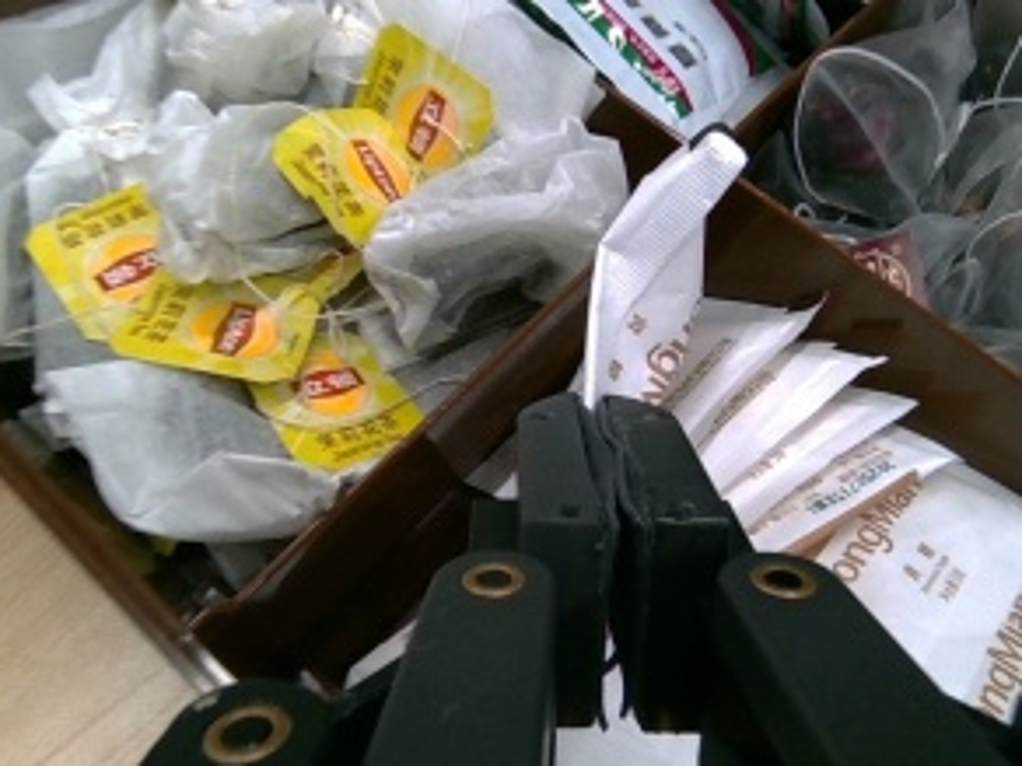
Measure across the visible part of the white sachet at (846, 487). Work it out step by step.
Real span ≈ 1.1 cm
Opposite edges: (830, 462), (860, 509)
Apparent span = √((860 - 830)² + (509 - 462)²) = 56 px
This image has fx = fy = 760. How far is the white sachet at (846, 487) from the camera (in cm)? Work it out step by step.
Depth = focal length × real span / apparent span = 760 × 1.1 / 56 = 14.9 cm
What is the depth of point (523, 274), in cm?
15.2
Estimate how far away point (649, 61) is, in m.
0.16
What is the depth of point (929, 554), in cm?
13.7
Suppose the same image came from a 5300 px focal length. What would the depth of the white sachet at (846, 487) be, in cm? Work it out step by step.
Depth = focal length × real span / apparent span = 5300 × 1.1 / 56 = 104.1 cm
